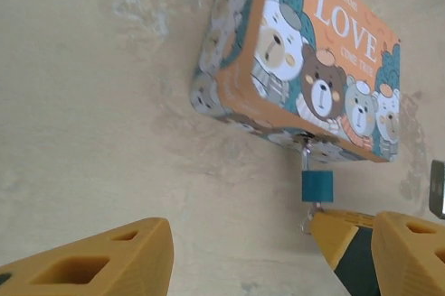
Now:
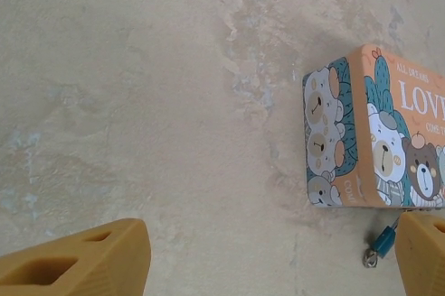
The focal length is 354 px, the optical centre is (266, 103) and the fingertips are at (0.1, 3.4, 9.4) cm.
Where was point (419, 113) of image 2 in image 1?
[335, 32]
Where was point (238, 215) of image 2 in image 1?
[110, 159]
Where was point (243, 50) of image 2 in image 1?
out of view
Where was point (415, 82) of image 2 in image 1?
[340, 2]
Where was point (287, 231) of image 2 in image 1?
[177, 179]
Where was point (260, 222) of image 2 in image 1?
[140, 168]
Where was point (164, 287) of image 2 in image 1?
out of view
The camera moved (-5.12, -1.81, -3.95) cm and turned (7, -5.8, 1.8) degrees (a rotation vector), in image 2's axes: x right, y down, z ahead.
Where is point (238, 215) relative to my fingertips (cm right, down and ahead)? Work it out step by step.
Match in image 1: (110, 159)
Lens distortion: small
Without the rotation = (110, 159) rotated by (-7, 5.8, -1.8) degrees = (150, 206)
Disparity in x = 150 − 238 = -88 px
Pixels from centre = 150 − 266 = -116 px
Depth = (focal length × move right − pixels from centre × move ahead) ÷ disparity = (354 × (-5.12) − (-116) × (-3.95)) ÷ (-88) = (-1812.48 − 458.2) ÷ (-88) = -2270.68 ÷ (-88) = 25.8 cm
Right of the camera = (x − centre x) × depth ÷ focal length = (238 − 266) × 25.8 ÷ 354 = -2.0 cm
Down from the camera = (y − centre y) × depth ÷ focal length = (215 − 103) × 25.8 ÷ 354 = 8.2 cm
From the fingertips = (right, down, depth) − fingertips = (-2.0, 8.2, 25.8) − (0.1, 3.4, 9.4) = (-2.1, 4.8, 16.4) cm
Between the fingers? no
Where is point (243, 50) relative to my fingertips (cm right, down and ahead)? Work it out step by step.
Match in image 1: out of view, so can't triangulate
Depth ≈ 30.2 cm
Right of the camera = (x − centre x) × depth ÷ focal length = (243 − 266) × 30.2 ÷ 354 = -2.0 cm
Down from the camera = (y − centre y) × depth ÷ focal length = (50 − 103) × 30.2 ÷ 354 = -4.5 cm
From the fingertips = (right, down, depth) − fingertips = (-2.0, -4.5, 30.2) − (0.1, 3.4, 9.4) = (-2.1, -7.9, 20.8) cm
Between the fingers? no
